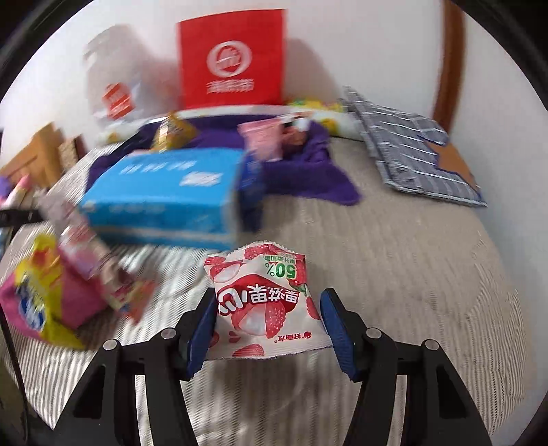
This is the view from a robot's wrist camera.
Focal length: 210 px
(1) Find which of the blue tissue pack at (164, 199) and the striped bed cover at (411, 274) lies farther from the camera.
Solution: The striped bed cover
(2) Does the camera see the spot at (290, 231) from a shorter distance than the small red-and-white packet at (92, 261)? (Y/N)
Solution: N
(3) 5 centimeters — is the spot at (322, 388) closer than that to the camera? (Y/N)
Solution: N
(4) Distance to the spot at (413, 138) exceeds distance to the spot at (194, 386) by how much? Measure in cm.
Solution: About 22.8 centimeters
